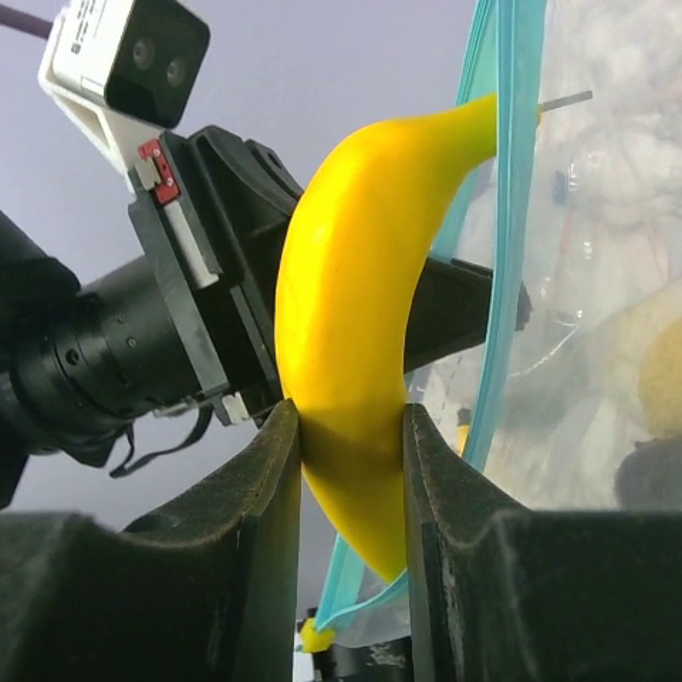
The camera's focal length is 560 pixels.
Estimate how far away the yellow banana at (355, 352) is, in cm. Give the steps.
Real size: about 9.9 cm
Endpoints: (322, 508), (406, 118)
Apparent size = sqrt((406 - 322)^2 + (508 - 118)^2) = 399 px
Depth = focal length * real size / apparent size = 560 * 9.9 / 399 = 13.9 cm
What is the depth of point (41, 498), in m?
0.643
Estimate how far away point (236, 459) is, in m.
0.104
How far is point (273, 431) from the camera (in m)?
0.120
